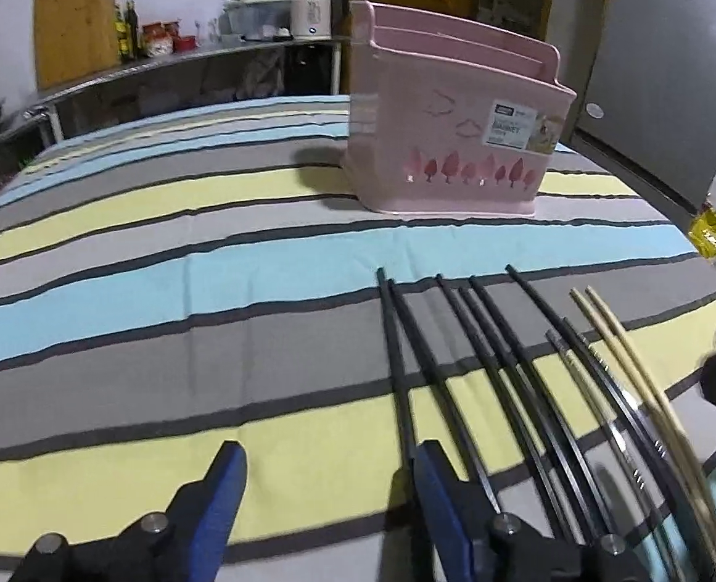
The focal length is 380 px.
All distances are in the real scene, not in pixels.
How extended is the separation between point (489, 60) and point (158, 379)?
11.18 inches

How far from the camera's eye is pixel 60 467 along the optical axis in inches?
3.99

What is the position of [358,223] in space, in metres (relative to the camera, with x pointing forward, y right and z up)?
(0.227, 0.000, 0.041)

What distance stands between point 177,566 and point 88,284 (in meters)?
0.17

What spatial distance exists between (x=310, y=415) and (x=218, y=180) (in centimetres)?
20.1

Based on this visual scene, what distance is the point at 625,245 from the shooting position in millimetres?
266

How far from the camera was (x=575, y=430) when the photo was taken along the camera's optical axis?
5.53 inches

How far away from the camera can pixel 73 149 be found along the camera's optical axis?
0.36 meters

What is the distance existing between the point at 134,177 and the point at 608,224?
0.41m

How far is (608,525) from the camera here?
106 mm

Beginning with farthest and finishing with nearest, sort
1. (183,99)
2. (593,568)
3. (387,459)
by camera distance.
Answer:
(183,99) → (387,459) → (593,568)

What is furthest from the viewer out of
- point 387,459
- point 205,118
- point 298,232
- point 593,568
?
point 205,118

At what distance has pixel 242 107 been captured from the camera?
45.2 centimetres

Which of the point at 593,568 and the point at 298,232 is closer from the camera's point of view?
the point at 593,568

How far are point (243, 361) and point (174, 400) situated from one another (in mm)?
33

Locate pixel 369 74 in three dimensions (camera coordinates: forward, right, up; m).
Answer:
(0.211, 0.010, 0.137)

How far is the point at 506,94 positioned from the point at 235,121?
0.29 metres

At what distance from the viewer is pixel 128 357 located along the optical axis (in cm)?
14.3

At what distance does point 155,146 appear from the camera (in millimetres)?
317

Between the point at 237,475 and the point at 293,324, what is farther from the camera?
the point at 293,324

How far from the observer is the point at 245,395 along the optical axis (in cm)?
13.8

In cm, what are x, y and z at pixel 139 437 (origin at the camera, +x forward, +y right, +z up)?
(11.8, -8.2, -5.3)

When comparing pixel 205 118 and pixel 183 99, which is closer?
pixel 205 118
